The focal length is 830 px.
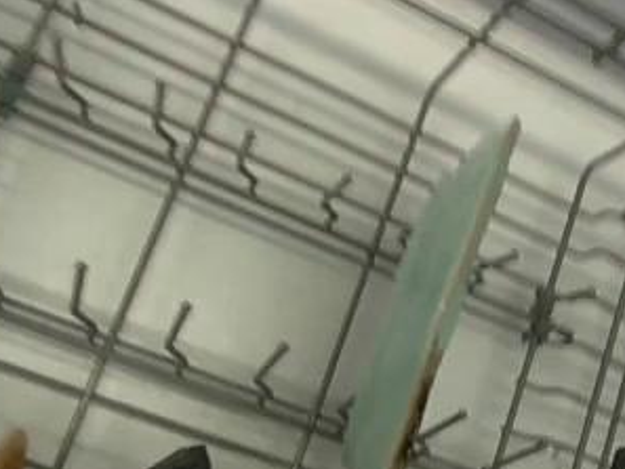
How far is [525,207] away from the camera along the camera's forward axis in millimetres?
502

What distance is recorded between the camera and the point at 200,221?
0.46 metres

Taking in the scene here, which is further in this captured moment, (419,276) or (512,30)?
(512,30)

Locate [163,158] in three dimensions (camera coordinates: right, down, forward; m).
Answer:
(-0.077, -0.038, 0.454)

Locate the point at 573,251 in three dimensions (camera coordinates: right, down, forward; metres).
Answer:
(0.161, 0.010, 0.499)

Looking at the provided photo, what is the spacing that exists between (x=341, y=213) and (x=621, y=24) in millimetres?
178

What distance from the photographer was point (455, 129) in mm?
502

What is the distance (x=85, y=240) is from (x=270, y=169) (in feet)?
0.34

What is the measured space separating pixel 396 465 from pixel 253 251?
210mm

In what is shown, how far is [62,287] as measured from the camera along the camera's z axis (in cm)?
43.6

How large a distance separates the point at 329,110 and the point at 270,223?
0.250ft

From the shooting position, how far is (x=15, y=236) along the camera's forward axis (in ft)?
1.44

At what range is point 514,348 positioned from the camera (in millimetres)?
480

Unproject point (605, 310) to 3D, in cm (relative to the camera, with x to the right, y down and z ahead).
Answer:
(18.3, 4.7, 50.0)

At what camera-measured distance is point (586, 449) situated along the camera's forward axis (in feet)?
1.57

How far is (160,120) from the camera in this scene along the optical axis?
18.15 inches

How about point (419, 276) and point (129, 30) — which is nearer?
point (419, 276)

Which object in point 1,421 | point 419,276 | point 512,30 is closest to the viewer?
point 419,276

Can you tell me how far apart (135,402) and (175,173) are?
0.402ft

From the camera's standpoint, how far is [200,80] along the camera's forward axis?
471 mm

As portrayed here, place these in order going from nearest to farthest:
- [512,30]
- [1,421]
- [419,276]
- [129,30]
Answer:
[419,276] → [1,421] → [129,30] → [512,30]

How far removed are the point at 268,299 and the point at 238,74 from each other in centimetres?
12.5
